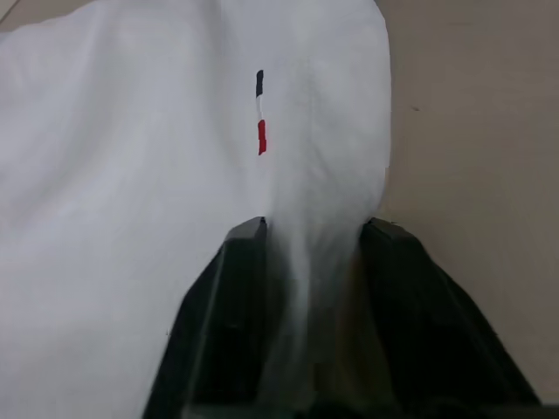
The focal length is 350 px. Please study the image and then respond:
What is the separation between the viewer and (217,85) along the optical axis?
5.06 inches

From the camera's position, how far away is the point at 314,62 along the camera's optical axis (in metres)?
0.112

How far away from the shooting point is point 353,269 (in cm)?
8.9

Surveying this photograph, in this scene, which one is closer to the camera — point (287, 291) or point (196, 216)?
point (287, 291)

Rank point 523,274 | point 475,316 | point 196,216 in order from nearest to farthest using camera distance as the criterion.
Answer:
point 475,316 < point 523,274 < point 196,216

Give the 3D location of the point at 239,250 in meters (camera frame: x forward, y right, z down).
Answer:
(0.073, -0.008, 0.008)

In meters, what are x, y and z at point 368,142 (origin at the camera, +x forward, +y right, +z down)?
(0.101, 0.027, -0.020)

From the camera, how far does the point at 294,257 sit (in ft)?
0.286

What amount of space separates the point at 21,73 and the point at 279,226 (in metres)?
0.163

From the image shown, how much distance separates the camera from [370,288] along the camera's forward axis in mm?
84

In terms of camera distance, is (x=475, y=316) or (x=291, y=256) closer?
(x=475, y=316)

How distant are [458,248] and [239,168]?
68 mm

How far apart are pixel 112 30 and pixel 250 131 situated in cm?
9.4

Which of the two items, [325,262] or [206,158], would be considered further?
[206,158]

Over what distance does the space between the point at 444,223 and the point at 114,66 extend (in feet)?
0.468

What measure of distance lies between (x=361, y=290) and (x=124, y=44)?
14.2 centimetres

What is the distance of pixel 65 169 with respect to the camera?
134 mm

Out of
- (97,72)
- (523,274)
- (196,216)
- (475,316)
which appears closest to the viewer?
(475,316)

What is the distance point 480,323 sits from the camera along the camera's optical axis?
6.6 centimetres

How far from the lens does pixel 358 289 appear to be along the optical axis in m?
0.087

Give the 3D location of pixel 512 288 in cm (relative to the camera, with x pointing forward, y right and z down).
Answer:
(8.6, 6.0, 2.0)

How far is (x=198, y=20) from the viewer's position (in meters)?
0.142
